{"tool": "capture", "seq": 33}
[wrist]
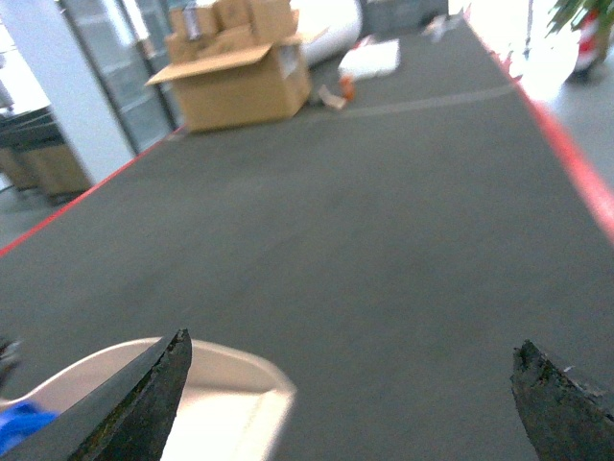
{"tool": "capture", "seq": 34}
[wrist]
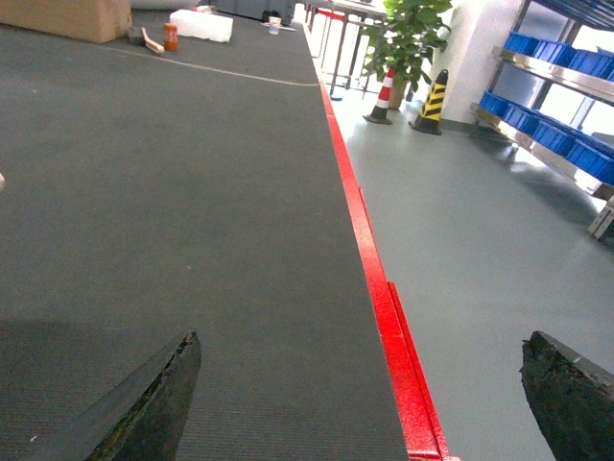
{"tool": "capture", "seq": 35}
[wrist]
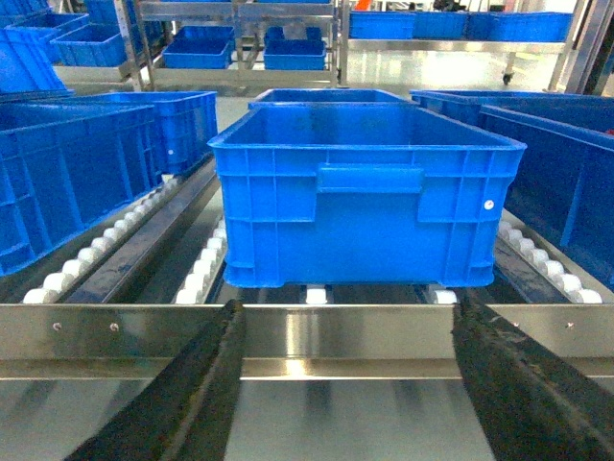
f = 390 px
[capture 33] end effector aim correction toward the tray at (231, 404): left 7.6 cm and down 19.2 cm
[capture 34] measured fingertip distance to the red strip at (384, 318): 36.2 cm
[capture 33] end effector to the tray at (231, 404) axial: 11.6 cm
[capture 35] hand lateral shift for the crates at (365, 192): right 3.6 cm
